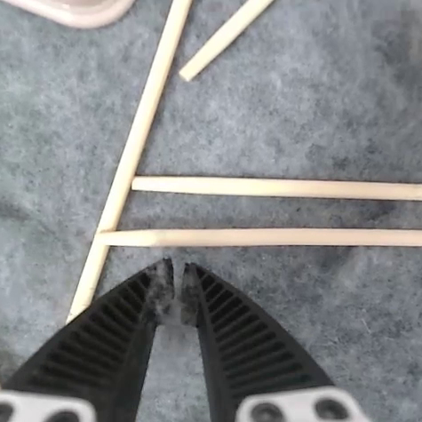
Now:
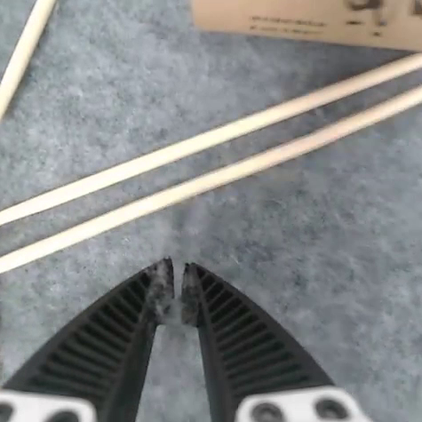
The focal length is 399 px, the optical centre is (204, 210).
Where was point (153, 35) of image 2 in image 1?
[380, 55]
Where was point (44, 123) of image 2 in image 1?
[229, 100]
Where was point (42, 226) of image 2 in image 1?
[183, 209]
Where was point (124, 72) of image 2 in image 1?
[333, 81]
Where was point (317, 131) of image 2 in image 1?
out of view
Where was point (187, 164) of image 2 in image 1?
[354, 205]
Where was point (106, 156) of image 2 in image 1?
[277, 163]
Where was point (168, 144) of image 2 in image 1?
[345, 176]
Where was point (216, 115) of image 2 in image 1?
[406, 166]
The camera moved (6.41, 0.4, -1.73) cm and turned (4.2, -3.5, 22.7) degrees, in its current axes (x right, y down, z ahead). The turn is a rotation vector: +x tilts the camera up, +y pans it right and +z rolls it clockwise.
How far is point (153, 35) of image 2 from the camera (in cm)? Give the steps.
In image 1: (380, 55)
Lens distortion: small
Corrected for the turn = (380, 55) rotated by (-4.2, 3.5, -22.7) degrees = (335, 24)
Disparity in x = 335 - 153 = 182 px
Pixels from centre = 335 - 204 = 131 px
Depth = (focal length * move right - pixels from centre * move ahead) / disparity = (399 * 6.41 - 131 * (-1.73)) / 182 = (2557.59 - (-226.63)) / 182 = 2784.22 / 182 = 15.3 cm
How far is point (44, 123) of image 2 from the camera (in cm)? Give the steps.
In image 1: (229, 100)
Lens distortion: small
Corrected for the turn = (229, 100) rotated by (-4.2, 3.5, -22.7) degrees = (214, 124)
Disparity in x = 214 - 44 = 170 px
Pixels from centre = 214 - 204 = 10 px
Depth = (focal length * move right - pixels from centre * move ahead) / disparity = (399 * 6.41 - 10 * (-1.73)) / 170 = (2557.59 - (-17.3)) / 170 = 2574.89 / 170 = 15.1 cm
